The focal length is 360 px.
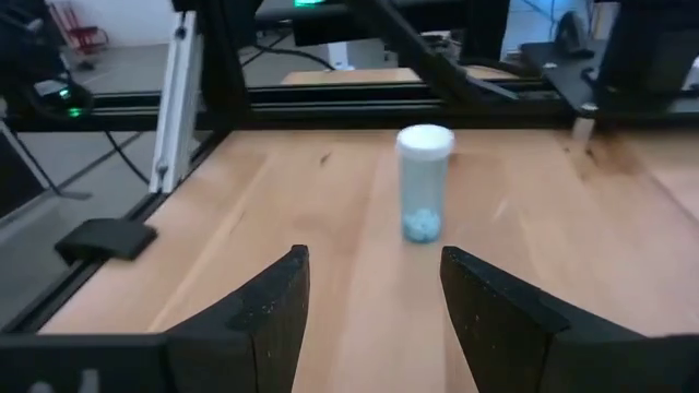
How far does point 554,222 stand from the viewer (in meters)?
0.200

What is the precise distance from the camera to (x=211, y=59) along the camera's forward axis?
307 mm

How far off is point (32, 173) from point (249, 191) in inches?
85.73

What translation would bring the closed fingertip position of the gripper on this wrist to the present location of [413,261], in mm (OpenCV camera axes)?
(24, 15, 77)

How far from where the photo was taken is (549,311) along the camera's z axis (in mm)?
65

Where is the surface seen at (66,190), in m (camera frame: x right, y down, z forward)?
(-1.503, -0.037, 1.881)

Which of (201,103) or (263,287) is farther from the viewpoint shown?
(201,103)

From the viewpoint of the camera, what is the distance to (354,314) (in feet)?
0.537

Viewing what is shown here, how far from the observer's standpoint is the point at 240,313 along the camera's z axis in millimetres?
64

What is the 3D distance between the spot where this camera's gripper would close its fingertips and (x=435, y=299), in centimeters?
7.1

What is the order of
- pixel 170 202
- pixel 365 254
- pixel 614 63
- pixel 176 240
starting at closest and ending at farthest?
1. pixel 365 254
2. pixel 176 240
3. pixel 170 202
4. pixel 614 63

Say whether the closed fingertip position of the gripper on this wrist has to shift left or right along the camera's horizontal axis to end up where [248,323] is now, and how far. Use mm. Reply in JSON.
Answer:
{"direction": "left", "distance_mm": 28}

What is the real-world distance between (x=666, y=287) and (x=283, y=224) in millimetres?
196

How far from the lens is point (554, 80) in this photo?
0.310 m

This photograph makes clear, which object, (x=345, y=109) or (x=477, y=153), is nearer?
(x=477, y=153)

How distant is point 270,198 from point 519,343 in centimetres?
20.1

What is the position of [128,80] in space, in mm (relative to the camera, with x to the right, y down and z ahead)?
(-1855, -993, 2986)

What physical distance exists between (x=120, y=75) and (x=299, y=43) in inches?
130.32

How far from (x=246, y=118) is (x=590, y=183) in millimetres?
285

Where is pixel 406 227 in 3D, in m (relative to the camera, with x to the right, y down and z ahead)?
(0.033, 0.017, 0.198)

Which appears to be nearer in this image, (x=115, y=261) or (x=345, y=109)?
(x=115, y=261)

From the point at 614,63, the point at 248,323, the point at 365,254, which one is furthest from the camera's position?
the point at 614,63

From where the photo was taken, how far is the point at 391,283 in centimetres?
17.6

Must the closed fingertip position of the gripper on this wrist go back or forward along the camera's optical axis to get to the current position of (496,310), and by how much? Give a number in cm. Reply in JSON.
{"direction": "back", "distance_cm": 3.4}

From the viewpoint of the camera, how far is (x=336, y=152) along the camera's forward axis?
11.44 inches

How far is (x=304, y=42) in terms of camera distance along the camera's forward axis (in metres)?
0.576

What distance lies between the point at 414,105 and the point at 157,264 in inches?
9.16
